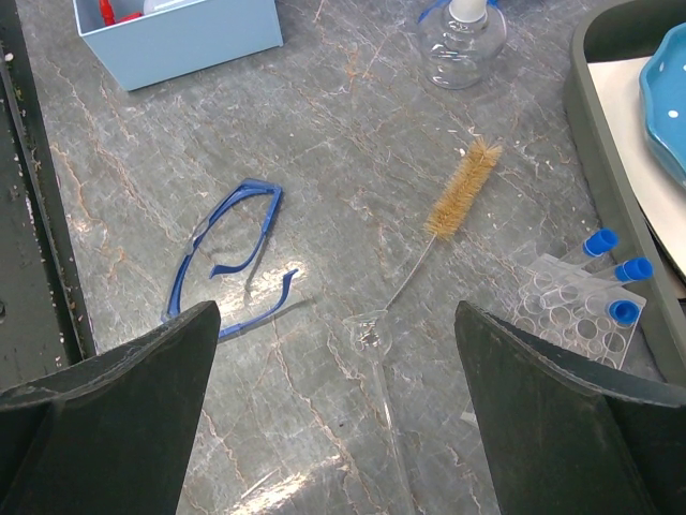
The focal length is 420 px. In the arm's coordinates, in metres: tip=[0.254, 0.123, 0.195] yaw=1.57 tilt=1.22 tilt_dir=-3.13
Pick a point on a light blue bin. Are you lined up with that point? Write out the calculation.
Light blue bin: at (146, 50)
Spot straight below the gripper: (345, 369)
Gap right in the picture ≈ -0.177 m
Gap up in the picture ≈ 0.276 m
Picture right, in the arm's axes = (cos(yaw), sin(yaw)) = (cos(1.57), sin(1.57)) = (0.001, 1.000)
Picture up, in the arm's axes = (-sin(yaw), cos(yaw)) = (-1.000, 0.001)
Move = gap right × picture right + gap up × picture up = -0.177 × (0.001, 1.000) + 0.276 × (-1.000, 0.001) = (-0.276, -0.177) m
New position = tip + move = (0.254, 0.123) + (-0.276, -0.177) = (-0.022, -0.054) m
Length of the move = √((-0.276)² + (-0.177)²) = 0.328 m
Lined up (within 0.02 m)? 0.328 ≥ 0.02, so no
